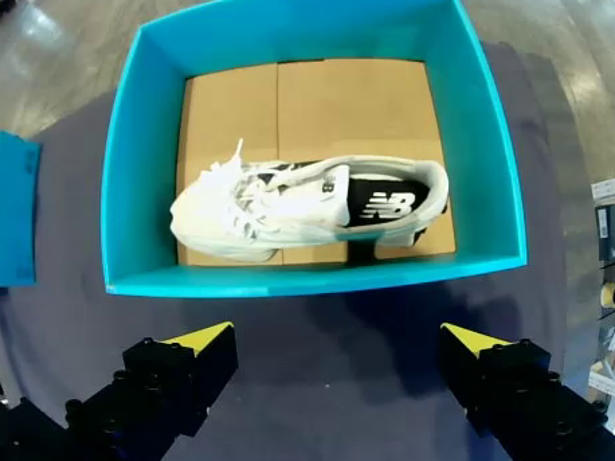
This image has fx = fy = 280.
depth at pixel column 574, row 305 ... 29.3 centimeters
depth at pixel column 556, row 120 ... 31.2 centimeters
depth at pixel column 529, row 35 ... 32.2 centimeters
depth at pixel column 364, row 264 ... 29.0 centimeters
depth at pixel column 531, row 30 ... 32.3 centimeters
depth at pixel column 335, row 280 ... 19.7 centimeters
